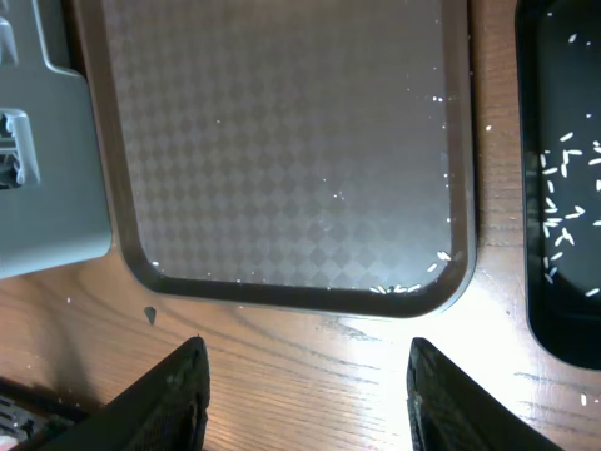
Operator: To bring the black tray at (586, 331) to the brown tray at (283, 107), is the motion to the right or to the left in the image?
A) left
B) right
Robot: A
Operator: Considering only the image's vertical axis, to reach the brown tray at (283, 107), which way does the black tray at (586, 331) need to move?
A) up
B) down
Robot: A
